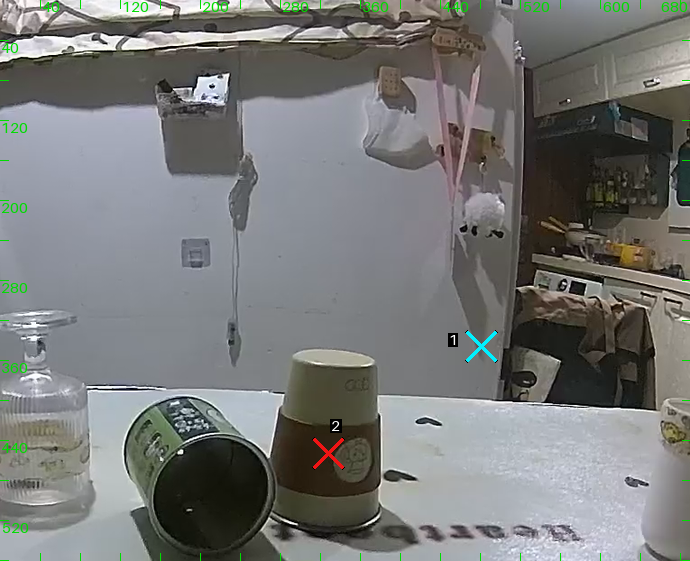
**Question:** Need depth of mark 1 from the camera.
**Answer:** About 55.2 inches.

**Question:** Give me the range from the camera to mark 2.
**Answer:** Mark 2 sits about 15.7 inches away.

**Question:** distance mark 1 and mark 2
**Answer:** Somewhere around 41.2 inches.

